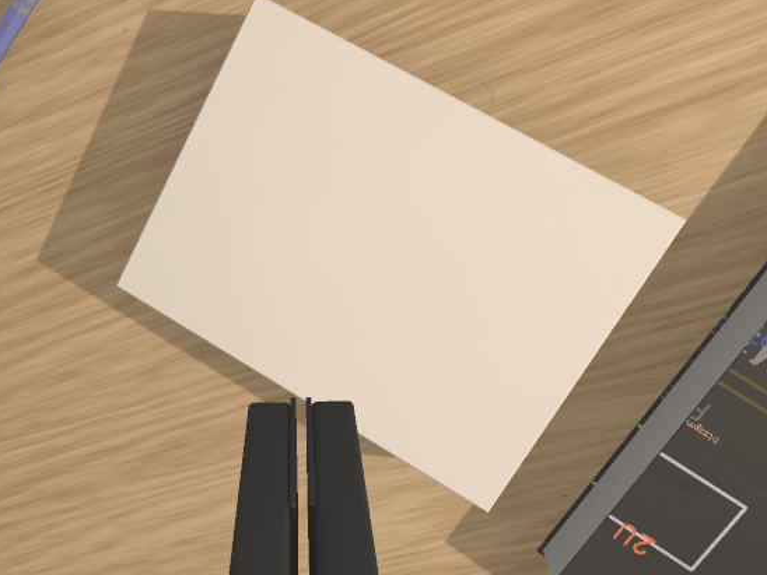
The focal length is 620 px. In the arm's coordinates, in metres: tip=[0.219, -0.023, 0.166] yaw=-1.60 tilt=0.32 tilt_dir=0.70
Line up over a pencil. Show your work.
Pencil: at (23, 3)
Spot straight below the gripper: (365, 312)
Offset right in the image ≈ -0.150 m
Offset up in the image ≈ 0.124 m
Image right, in the arm's axes = (cos(yaw), sin(yaw)) = (cos(-1.60), sin(-1.60)) = (-0.029, -1.000)
Image up, in the arm's axes = (-sin(yaw), cos(yaw)) = (1.000, -0.029)
Move = offset right * image right + offset up * image up = -0.150 * (-0.029, -1.000) + 0.124 * (1.000, -0.029) = (0.128, 0.146) m
New position = tip + move = (0.219, -0.023) + (0.128, 0.146) = (0.347, 0.123) m
Distance to move = sqrt(0.128^2 + 0.146^2) = 0.194 m
Lined up already (within 0.02 m)? 0.194 >= 0.02, so no
